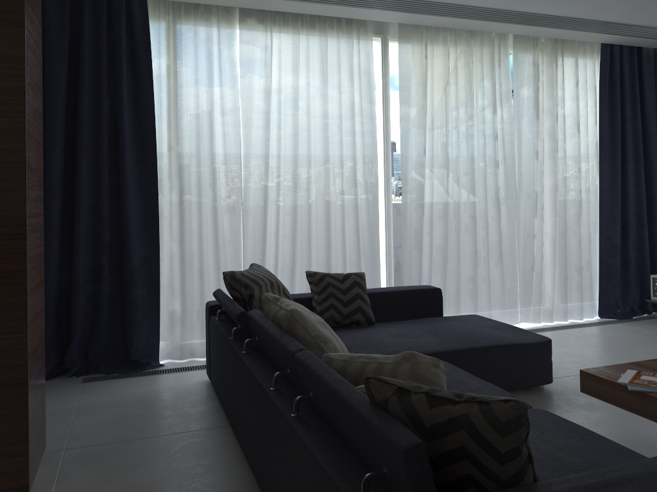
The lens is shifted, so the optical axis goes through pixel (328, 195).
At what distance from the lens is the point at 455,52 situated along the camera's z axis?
477cm

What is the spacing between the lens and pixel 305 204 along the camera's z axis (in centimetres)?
437

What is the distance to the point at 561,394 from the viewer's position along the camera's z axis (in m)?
3.21

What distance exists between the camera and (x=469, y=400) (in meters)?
1.23

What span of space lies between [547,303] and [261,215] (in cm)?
271

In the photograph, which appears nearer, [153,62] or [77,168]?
[77,168]

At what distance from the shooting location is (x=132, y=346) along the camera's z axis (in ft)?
12.6

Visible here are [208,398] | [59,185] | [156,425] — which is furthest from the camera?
[59,185]

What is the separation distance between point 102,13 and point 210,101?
91cm

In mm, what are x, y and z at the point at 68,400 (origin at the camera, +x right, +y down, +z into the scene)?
(-1497, 1182, 3269)

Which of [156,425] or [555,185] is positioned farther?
[555,185]

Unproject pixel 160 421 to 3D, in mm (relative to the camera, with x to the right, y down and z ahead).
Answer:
(-864, 1164, 2918)

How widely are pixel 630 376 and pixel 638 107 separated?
377 centimetres

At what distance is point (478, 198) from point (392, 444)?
3882mm

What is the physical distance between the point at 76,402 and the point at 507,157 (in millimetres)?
3775

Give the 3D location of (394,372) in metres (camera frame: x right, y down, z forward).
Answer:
(0.20, 0.53, 1.70)

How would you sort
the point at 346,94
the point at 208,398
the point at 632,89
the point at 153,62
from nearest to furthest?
the point at 208,398 < the point at 153,62 < the point at 346,94 < the point at 632,89

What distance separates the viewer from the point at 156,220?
13.0 ft

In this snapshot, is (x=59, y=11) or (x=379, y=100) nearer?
(x=59, y=11)

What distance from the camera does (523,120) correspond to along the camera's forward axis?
499 cm

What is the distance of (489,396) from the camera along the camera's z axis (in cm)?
122

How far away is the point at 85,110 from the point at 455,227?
2.97 meters

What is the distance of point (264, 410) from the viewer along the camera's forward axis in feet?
6.69
